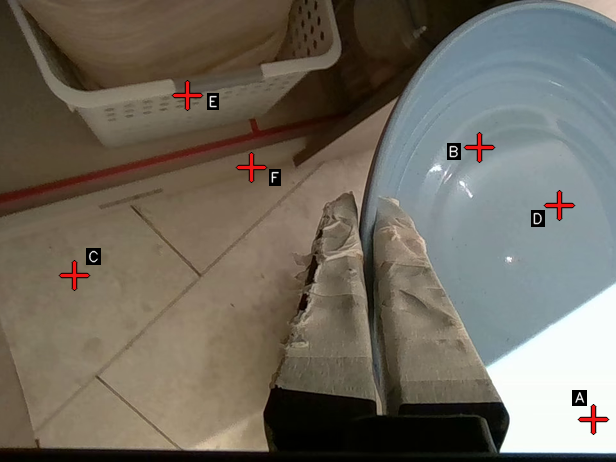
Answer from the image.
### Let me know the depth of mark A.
Looking through the camera, mark A is about 16.6 cm away.

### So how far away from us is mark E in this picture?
The distance between the lens and mark E is 37.1 cm.

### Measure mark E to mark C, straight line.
The segment joining mark E and mark C has a length of 30.8 cm.

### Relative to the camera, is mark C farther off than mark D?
yes

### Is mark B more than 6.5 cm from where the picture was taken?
yes

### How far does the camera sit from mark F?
Mark F has a depth from the camera of 57.3 cm.

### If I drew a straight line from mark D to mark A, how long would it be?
The direct distance between mark D and mark A works out to 9.1 cm.

